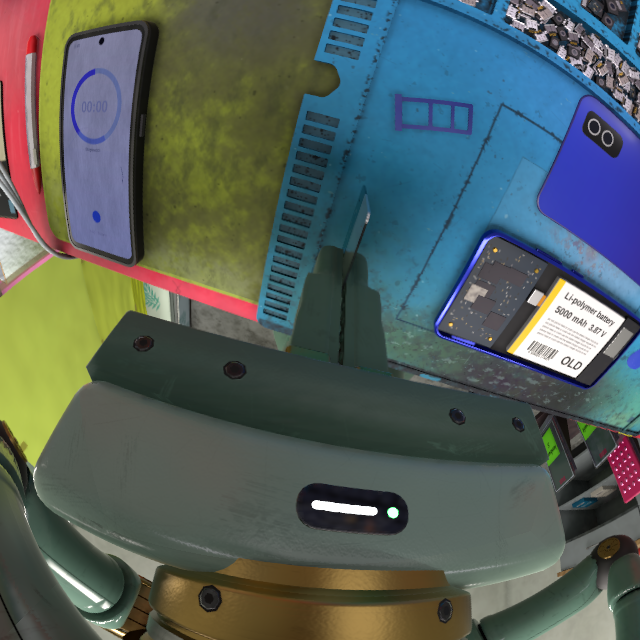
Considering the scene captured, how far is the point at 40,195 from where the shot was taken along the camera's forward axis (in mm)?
182

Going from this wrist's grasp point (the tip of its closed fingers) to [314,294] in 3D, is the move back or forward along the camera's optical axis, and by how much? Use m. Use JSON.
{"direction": "back", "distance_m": 0.042}

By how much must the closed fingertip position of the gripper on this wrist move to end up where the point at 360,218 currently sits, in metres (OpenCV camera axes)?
(0.006, -0.013, -0.034)

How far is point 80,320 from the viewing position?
589 mm

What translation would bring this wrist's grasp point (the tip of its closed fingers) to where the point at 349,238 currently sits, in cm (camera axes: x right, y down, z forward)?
(0.4, -1.0, -1.6)

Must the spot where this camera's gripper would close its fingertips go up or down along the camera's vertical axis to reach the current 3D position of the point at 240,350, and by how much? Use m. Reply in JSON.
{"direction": "down", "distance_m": 0.032}

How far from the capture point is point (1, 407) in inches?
14.26

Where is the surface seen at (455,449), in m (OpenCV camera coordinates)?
(0.029, 0.027, 0.058)

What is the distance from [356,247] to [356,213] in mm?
31

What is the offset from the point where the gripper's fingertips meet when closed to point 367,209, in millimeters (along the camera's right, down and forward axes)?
(7, -13, -46)

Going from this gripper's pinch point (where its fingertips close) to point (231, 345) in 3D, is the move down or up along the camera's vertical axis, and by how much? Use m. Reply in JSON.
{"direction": "down", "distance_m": 0.031}

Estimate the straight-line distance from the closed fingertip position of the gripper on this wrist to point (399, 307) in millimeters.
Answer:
55

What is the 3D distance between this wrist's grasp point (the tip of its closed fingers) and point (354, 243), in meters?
0.04

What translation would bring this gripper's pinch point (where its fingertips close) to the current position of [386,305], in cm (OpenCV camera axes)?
(3.1, 1.7, 3.5)

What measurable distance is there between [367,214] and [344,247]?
0.141ft

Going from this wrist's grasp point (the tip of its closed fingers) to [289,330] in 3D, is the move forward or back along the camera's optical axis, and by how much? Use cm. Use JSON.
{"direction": "forward", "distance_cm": 6.0}

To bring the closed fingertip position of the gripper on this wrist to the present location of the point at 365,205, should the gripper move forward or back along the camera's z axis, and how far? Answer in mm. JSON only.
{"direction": "back", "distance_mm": 39}

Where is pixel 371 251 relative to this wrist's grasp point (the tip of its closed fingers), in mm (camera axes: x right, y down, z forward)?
(19, -11, 16)

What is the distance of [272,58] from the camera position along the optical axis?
11.3 centimetres

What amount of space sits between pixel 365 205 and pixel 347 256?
0.93 inches
